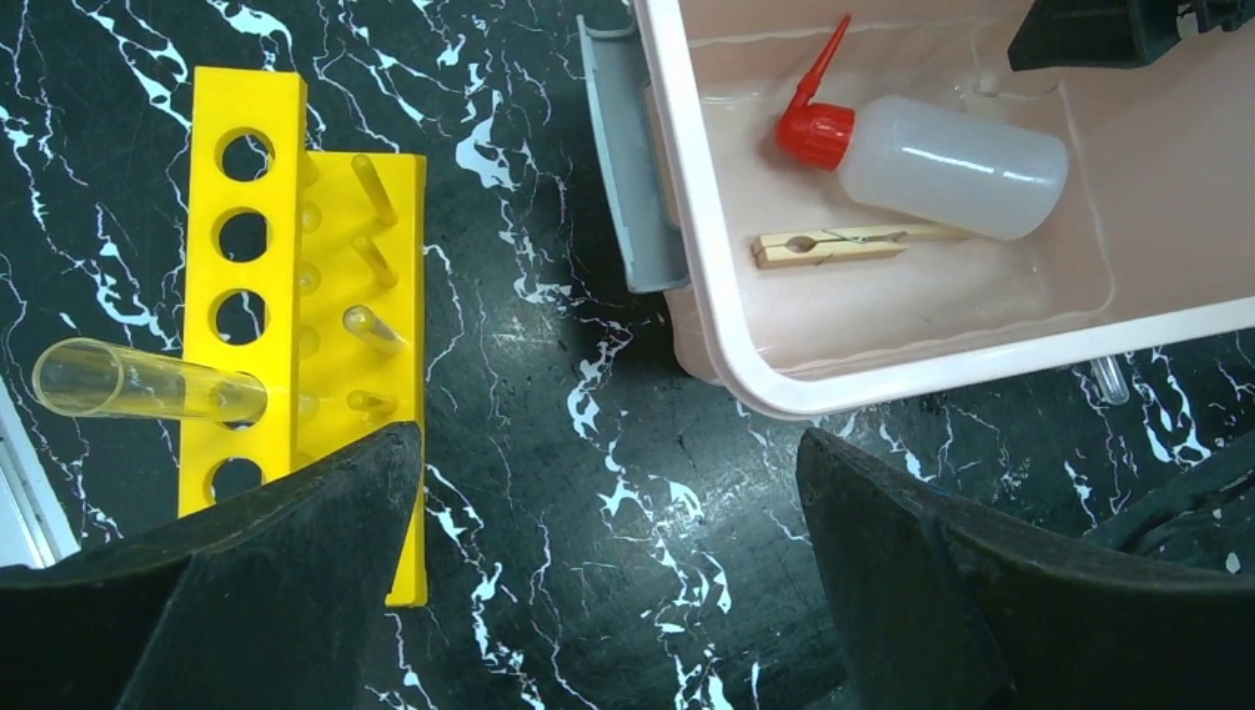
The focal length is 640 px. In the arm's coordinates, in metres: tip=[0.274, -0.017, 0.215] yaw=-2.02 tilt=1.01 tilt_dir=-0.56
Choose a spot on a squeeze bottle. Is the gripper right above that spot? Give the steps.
Squeeze bottle: pixel (965, 170)
Going straight down, the gripper lands at: (544, 437)
Offset right in the picture ≈ 0.213 m
Offset up in the picture ≈ 0.138 m
Picture right, in the arm's axes = (cos(yaw), sin(yaw)) = (cos(-2.02), sin(-2.02)) = (-0.434, -0.901)
Picture up, in the arm's axes = (-sin(yaw), cos(yaw)) = (0.901, -0.434)
Move = offset right × picture right + offset up × picture up = 0.213 × (-0.434, -0.901) + 0.138 × (0.901, -0.434) = (0.032, -0.252) m
Goal = tip + move = (0.274, -0.017) + (0.032, -0.252) = (0.306, -0.269) m
Length of the move = √(0.032² + (-0.252)²) = 0.254 m
Lined up (within 0.02 m)? 0.254 ≥ 0.02, so no
